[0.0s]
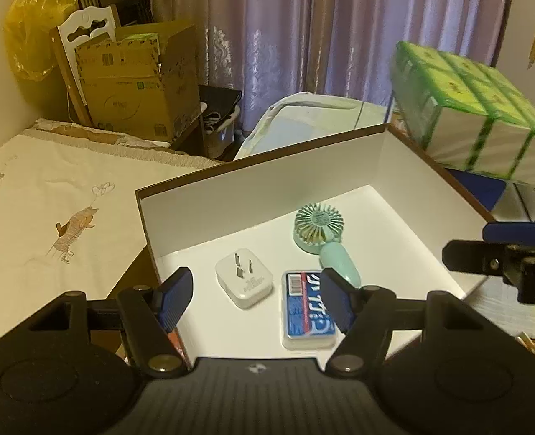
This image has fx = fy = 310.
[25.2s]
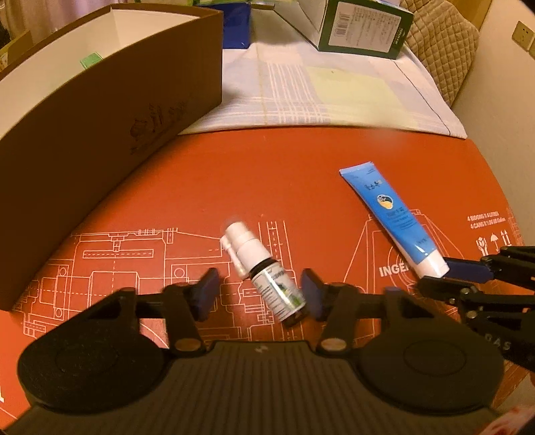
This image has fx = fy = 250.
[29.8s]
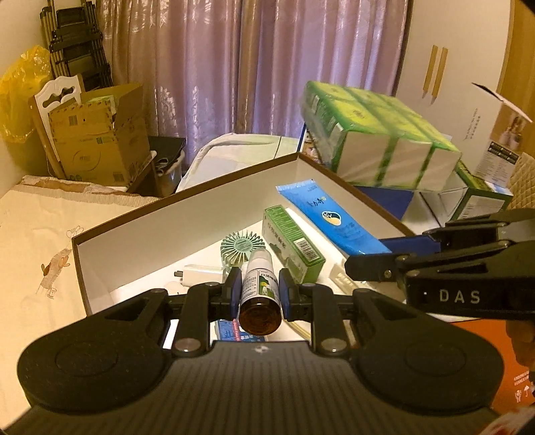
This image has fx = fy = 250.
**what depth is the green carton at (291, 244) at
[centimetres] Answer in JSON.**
{"answer_cm": 32.2}

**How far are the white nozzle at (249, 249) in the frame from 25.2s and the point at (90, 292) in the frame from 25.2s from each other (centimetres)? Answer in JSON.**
{"answer_cm": 13.7}

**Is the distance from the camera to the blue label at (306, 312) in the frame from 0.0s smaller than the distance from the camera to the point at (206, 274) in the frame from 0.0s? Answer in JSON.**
{"answer": true}

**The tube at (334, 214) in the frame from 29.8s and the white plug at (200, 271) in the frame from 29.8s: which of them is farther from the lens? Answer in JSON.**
{"answer": "white plug"}

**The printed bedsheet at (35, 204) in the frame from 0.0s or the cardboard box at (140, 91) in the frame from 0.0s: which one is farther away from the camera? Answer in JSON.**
{"answer": "cardboard box"}

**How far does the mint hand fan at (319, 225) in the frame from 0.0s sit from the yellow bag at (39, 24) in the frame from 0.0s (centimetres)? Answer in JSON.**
{"answer_cm": 127.1}

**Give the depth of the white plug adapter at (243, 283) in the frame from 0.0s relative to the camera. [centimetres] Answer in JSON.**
{"answer_cm": 33.6}

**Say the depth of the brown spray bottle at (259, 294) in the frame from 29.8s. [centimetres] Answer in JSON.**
{"answer_cm": 11.2}

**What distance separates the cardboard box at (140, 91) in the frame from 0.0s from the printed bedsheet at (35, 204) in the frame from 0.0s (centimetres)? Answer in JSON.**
{"answer_cm": 52.7}

